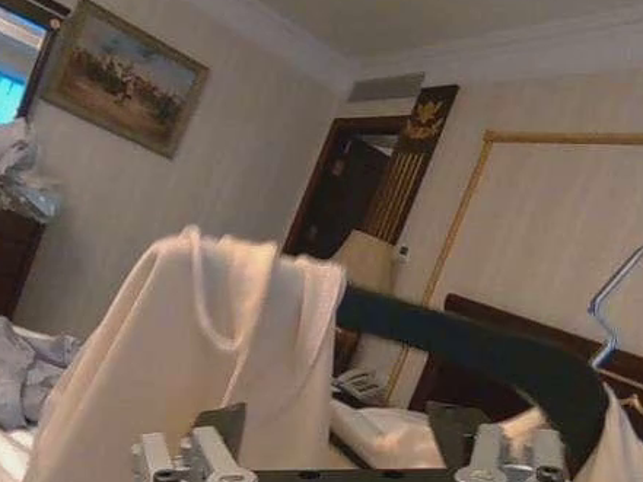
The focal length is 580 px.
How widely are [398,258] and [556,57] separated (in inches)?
47.51

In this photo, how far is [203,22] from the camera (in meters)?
3.666

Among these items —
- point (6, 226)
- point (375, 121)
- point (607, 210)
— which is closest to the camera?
point (607, 210)

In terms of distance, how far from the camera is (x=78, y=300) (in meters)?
3.509

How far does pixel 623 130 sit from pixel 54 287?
3.103 meters

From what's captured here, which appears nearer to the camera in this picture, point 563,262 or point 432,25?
point 563,262

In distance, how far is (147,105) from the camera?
356.4cm

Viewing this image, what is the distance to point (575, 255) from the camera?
2268mm

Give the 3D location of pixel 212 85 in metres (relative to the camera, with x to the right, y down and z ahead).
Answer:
(-0.703, -0.995, 3.755)

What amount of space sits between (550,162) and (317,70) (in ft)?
6.765

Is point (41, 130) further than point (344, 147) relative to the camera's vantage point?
No

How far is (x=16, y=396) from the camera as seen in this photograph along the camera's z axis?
1.003m

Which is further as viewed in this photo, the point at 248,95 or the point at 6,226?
the point at 248,95

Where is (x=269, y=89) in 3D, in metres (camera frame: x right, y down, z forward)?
(-0.357, -1.017, 3.961)

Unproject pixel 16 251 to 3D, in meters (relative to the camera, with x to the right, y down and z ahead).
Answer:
(-1.529, 0.052, 2.839)

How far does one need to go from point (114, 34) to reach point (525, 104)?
232.3 centimetres

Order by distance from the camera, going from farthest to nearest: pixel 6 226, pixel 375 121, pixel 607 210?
pixel 375 121 → pixel 6 226 → pixel 607 210

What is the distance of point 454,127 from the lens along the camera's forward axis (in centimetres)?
312.4

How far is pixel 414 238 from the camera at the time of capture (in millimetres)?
3060

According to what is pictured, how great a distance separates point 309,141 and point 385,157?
2.071 ft

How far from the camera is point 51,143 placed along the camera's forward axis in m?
3.318

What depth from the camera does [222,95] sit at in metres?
3.799

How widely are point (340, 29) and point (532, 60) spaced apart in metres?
1.354
